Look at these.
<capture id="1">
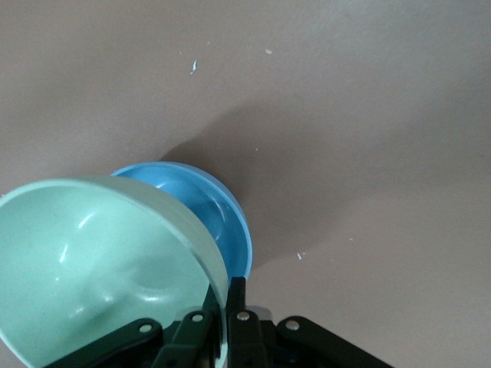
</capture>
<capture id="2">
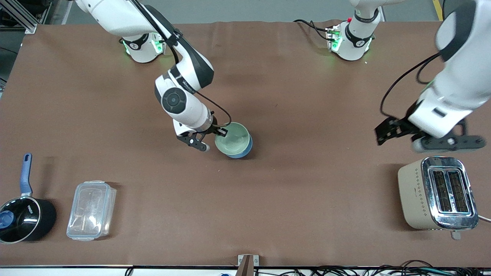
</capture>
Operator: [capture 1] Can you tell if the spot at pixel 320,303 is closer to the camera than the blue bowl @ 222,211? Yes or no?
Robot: no
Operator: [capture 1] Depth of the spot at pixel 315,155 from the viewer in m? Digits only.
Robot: 0.244
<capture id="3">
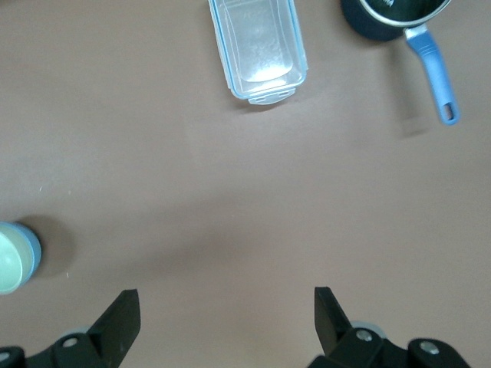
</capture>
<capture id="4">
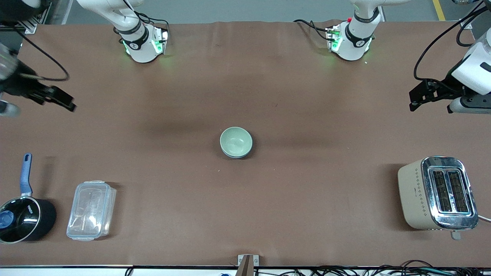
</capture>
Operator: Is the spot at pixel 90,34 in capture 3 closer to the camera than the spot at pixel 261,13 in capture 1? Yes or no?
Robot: no
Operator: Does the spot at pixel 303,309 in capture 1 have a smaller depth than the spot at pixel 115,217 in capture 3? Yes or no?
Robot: yes
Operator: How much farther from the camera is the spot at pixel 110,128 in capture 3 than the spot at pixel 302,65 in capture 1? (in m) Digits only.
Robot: 0.364
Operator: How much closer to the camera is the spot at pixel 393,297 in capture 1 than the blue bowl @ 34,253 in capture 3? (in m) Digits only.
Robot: 0.307
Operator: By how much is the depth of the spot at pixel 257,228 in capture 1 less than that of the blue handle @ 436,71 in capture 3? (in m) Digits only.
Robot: 0.225
